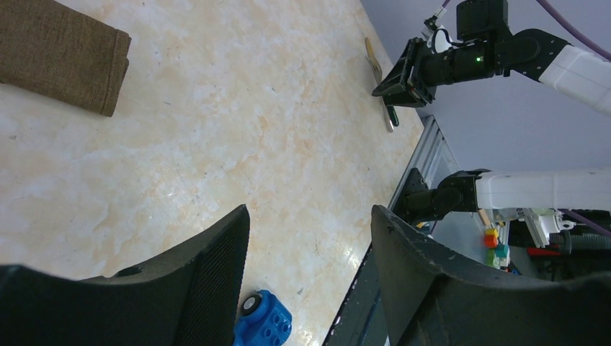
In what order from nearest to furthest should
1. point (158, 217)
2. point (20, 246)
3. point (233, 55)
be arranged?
point (20, 246) → point (158, 217) → point (233, 55)

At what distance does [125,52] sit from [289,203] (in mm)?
252

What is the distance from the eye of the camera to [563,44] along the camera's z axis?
417 mm

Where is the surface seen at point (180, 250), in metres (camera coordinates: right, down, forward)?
(-0.039, 0.023, 0.092)

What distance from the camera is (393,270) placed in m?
0.11

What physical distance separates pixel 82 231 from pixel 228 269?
0.22 metres

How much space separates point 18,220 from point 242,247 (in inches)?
8.56

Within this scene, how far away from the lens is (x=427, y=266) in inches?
3.13

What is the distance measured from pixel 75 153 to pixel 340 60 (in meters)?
0.45

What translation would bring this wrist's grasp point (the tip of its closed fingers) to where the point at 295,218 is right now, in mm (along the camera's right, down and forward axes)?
(-22, 43, 281)

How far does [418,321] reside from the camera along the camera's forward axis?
8.4cm

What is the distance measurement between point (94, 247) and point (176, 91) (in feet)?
0.58

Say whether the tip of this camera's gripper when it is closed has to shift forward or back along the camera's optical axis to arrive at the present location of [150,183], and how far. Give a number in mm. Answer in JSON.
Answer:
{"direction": "forward", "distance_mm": 157}

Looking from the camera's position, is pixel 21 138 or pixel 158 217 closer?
pixel 21 138

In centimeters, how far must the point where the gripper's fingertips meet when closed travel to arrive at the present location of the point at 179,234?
21.9

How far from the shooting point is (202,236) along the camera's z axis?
0.346 feet

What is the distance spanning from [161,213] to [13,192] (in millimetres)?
110

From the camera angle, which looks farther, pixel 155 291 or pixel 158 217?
pixel 158 217

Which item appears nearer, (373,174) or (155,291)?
(155,291)

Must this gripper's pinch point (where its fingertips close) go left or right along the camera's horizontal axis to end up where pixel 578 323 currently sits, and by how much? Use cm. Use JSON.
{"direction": "right", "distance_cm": 3.3}

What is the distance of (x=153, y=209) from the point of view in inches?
11.93

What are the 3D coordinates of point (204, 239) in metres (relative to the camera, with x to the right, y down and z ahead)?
(-0.035, 0.022, 0.101)

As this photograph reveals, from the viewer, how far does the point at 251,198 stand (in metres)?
0.39

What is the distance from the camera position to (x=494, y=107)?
74.1 cm

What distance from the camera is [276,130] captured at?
43.5 centimetres

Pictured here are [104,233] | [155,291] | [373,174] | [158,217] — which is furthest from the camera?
[373,174]

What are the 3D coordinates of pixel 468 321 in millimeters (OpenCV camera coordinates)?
(29, 28, 57)
